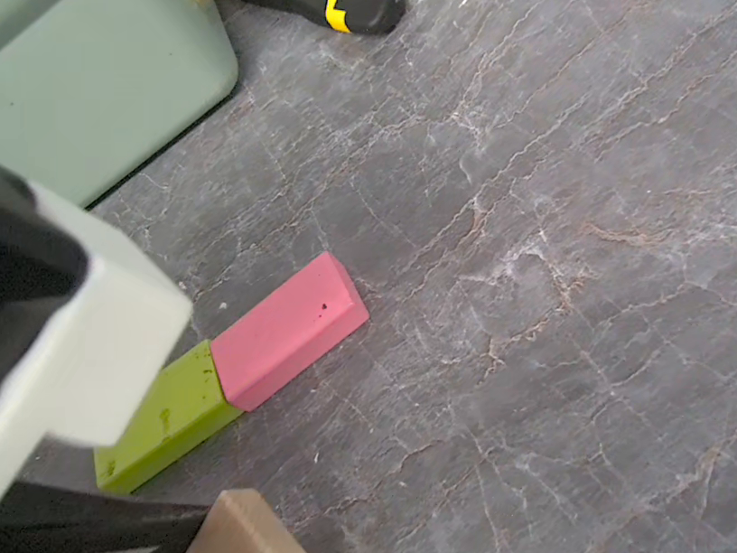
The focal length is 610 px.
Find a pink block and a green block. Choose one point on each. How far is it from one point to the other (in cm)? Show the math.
Pink block: at (312, 311), depth ≈ 23.1 cm
Green block: at (186, 413), depth ≈ 23.4 cm
Gap across the image ≈ 6.2 cm
Depth gap = 23.4 - 23.1 = 0.3 cm
Distance = √(gap across the image² + depth gap²) = √(6.2² + 0.3²) = 6.2 cm
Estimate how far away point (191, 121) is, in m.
0.321
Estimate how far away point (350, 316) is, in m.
0.230
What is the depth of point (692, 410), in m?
0.183
